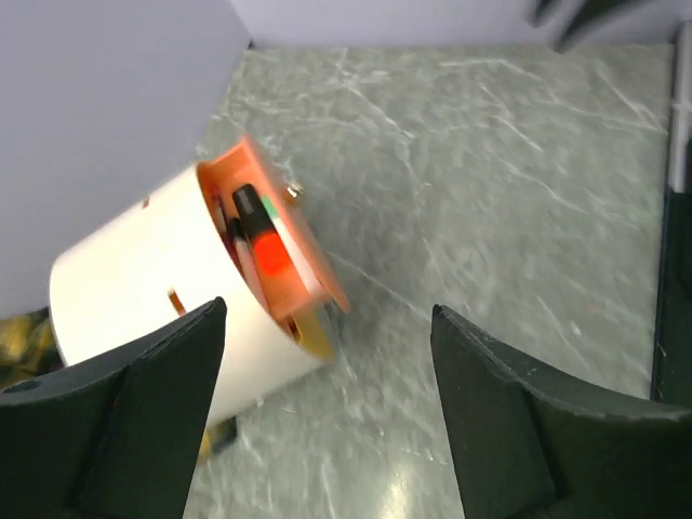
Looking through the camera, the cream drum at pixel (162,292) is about 334mm away.
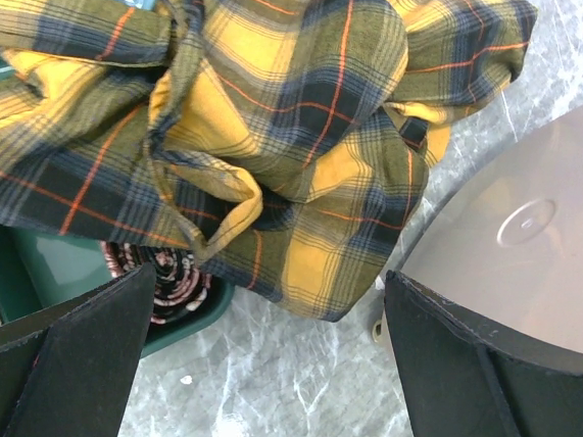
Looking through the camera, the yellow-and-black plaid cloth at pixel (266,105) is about 233mm away.
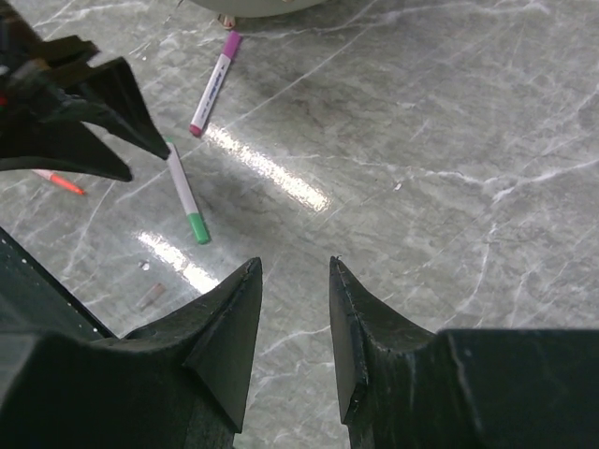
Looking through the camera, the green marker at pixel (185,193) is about 381mm away.
